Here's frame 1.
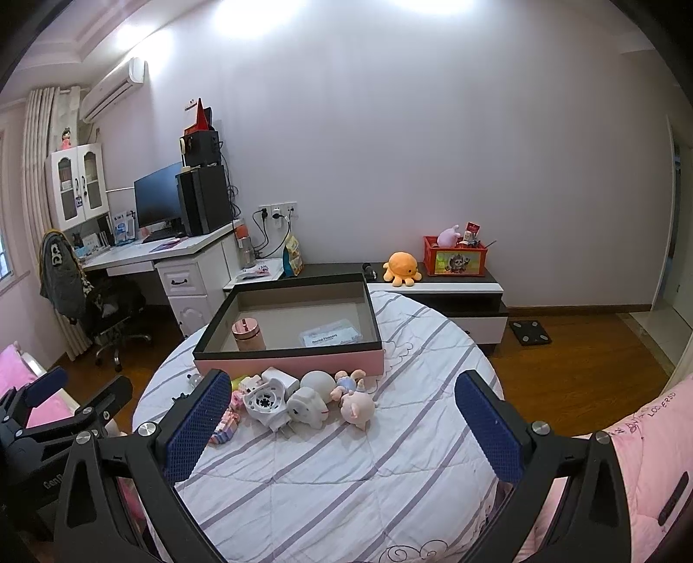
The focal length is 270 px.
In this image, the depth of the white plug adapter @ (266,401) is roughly 31 cm.
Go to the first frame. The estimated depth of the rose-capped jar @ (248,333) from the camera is 40 cm.
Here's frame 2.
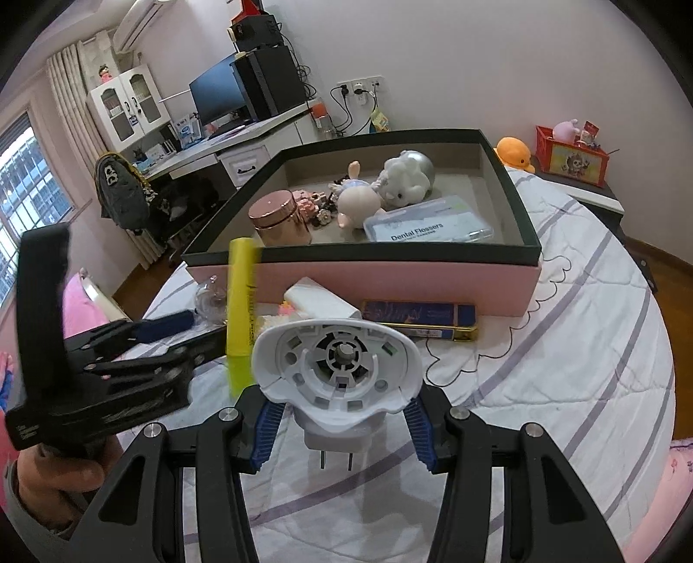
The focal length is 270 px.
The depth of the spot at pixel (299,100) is 109 cm.
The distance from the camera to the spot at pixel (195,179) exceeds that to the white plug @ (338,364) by 145 cm.
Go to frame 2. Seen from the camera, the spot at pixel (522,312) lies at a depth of 15 cm.
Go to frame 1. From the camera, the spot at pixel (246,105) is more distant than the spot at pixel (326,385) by 91 cm.
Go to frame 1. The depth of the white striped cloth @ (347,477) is 23 cm.
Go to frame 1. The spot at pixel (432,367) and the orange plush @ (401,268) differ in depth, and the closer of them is the spot at pixel (432,367).
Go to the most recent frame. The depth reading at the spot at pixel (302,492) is 12 cm.
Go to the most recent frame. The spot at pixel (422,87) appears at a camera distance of 93 cm.
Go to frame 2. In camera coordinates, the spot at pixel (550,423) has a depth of 10 cm.
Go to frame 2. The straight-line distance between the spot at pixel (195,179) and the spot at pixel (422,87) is 154 cm.
